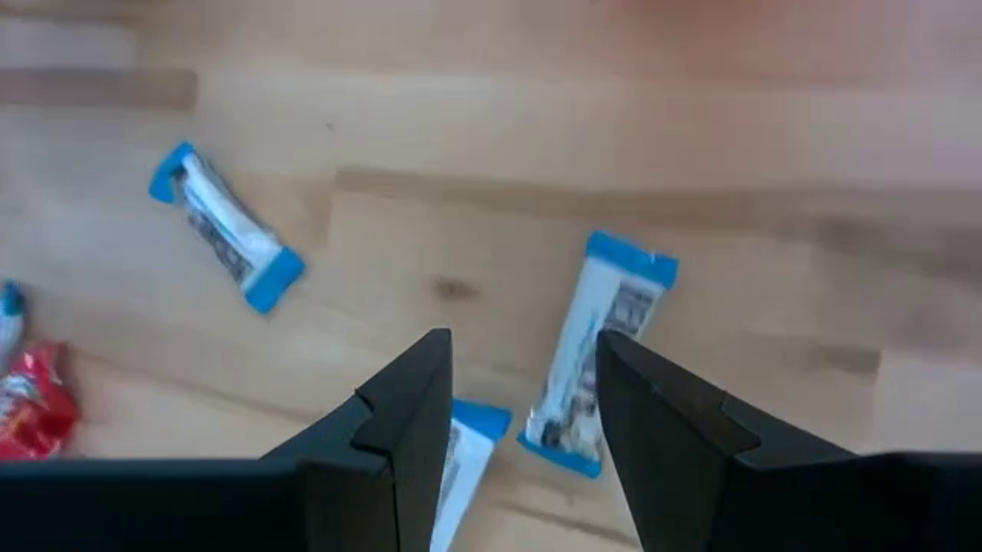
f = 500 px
gap fingertips the red crinkly packet: 30.3 centimeters
